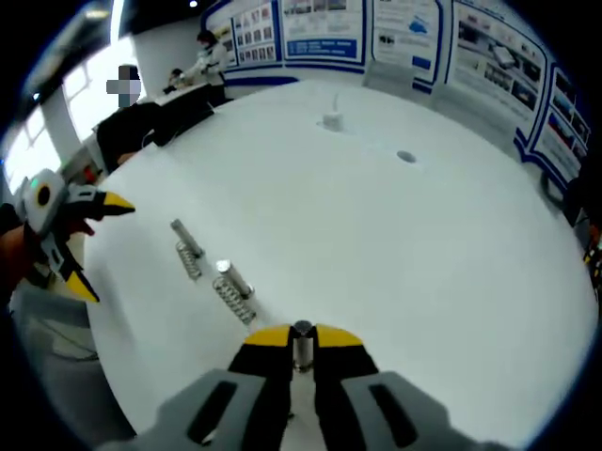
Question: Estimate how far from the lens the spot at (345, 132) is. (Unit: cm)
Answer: 37.6

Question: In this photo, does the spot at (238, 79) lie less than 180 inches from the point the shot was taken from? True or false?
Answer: true

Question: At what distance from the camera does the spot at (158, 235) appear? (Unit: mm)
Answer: 228

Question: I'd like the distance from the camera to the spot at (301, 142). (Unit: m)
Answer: 0.351

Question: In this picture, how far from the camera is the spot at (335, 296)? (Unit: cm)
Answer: 17.5

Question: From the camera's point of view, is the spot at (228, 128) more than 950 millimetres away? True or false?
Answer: false

